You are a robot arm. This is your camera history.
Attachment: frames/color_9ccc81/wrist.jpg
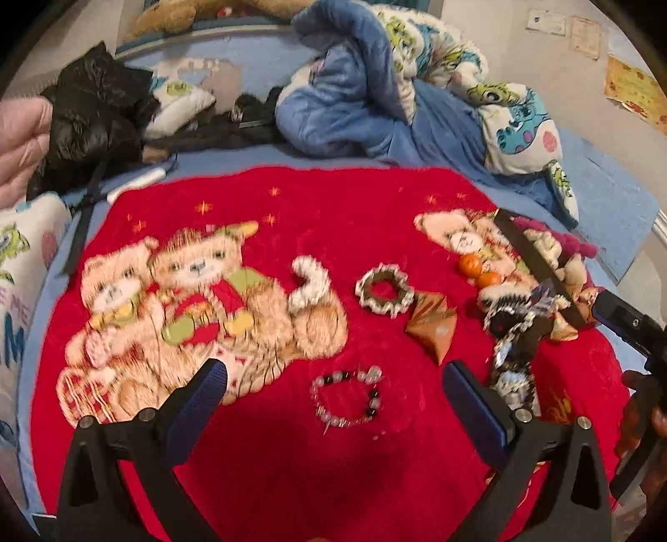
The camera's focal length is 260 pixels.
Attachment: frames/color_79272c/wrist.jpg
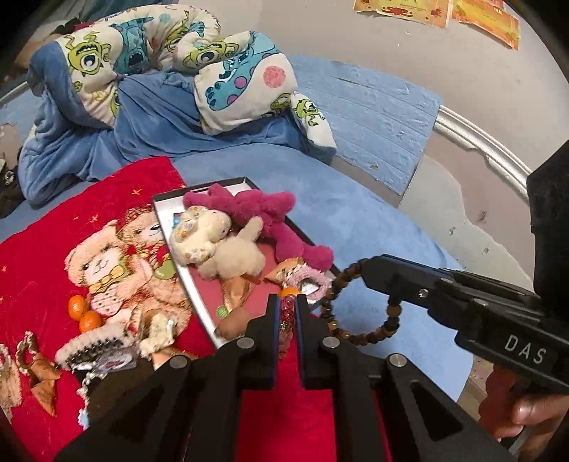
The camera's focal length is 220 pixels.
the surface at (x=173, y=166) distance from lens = 54 cm
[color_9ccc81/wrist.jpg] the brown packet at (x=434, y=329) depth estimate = 24 cm
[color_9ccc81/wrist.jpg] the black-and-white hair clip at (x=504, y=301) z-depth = 27 cm
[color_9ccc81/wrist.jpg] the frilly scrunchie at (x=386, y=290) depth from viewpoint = 30 cm
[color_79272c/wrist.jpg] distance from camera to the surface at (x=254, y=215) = 32 cm
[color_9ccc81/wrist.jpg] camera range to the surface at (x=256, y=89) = 80 cm
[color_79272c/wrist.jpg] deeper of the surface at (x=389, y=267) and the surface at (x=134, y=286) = The surface at (x=134, y=286)
